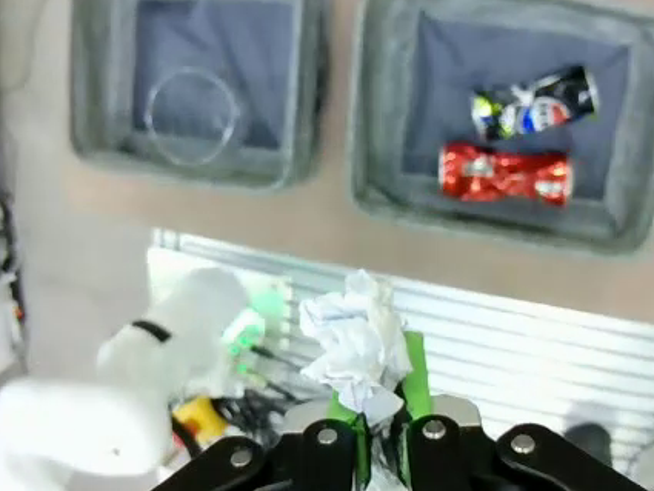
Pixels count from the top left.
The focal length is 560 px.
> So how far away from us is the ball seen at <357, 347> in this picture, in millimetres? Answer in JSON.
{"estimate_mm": 129}
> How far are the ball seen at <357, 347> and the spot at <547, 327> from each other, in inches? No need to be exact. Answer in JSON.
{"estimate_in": 26}
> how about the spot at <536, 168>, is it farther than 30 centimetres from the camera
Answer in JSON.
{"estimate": true}
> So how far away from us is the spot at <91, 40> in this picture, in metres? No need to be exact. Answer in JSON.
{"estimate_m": 0.59}
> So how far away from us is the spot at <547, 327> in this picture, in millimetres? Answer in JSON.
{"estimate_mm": 724}
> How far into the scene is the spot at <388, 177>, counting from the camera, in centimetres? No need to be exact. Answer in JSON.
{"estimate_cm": 57}
